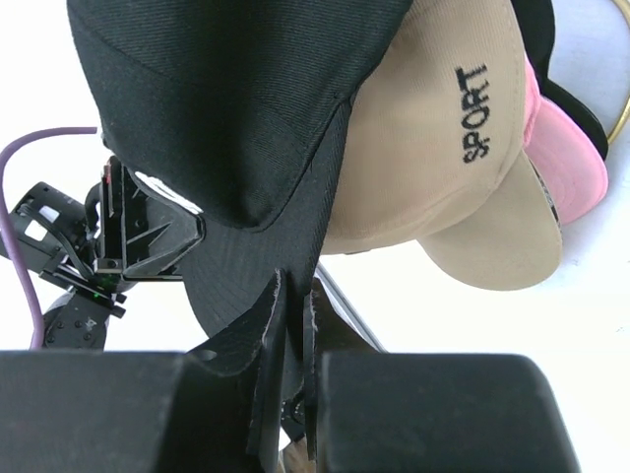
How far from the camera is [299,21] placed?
0.378ft

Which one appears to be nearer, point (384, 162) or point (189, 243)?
point (384, 162)

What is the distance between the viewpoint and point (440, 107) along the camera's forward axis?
0.152 m

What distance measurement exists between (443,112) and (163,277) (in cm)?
23.4

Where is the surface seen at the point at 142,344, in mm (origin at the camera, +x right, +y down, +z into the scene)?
(-339, 200, 751)

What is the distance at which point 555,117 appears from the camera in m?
0.197

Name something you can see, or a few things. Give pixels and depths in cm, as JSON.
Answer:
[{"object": "pink cap", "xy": [577, 159], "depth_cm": 21.2}]

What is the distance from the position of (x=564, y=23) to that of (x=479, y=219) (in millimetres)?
156

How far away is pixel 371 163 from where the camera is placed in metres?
0.161

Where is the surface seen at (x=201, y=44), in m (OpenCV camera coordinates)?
(-0.034, -0.060, 0.116)

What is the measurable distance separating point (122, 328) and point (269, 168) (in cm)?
71.0

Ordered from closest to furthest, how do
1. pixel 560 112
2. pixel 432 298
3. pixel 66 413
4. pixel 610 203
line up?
pixel 66 413
pixel 560 112
pixel 610 203
pixel 432 298

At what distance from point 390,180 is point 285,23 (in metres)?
0.077

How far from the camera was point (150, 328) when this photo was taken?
29.15 inches

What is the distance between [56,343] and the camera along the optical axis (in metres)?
0.335

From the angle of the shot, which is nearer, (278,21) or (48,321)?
(278,21)

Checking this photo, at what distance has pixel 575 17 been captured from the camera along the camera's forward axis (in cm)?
24.8

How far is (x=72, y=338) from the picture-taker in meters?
0.342
